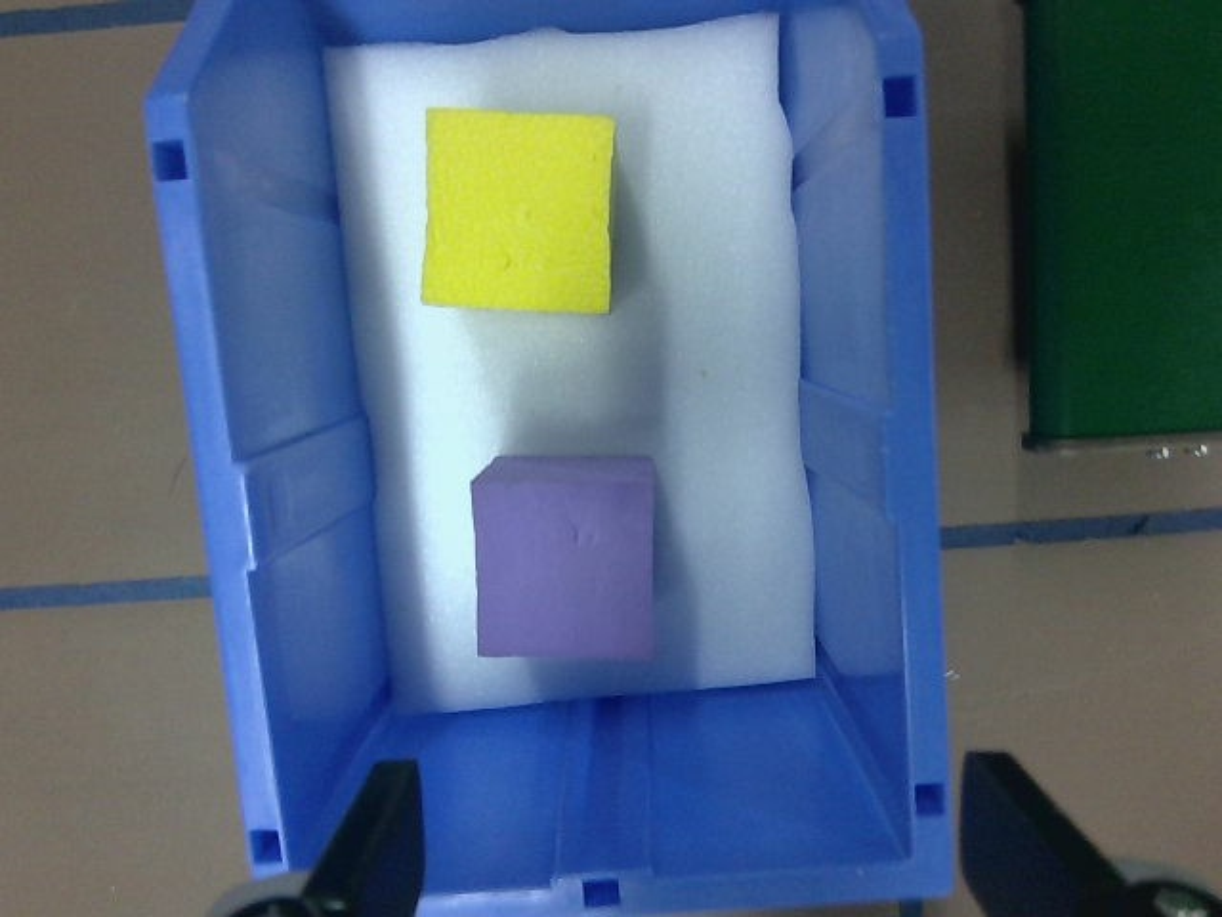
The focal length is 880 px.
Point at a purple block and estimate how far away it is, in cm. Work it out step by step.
Position in the image: (568, 554)
Edge pixels: (477, 557), (654, 559)
Size in the image = sqrt((654 - 477)^2 + (559 - 557)^2) = 177 px
Real size ≈ 5.7 cm
Distance = focal length * real size / size in the image = 880 * 5.7 / 177 = 28.3 cm
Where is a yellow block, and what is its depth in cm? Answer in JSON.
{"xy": [518, 209], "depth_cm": 27.3}
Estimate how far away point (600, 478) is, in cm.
29.2
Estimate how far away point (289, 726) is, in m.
0.27
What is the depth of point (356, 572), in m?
0.33
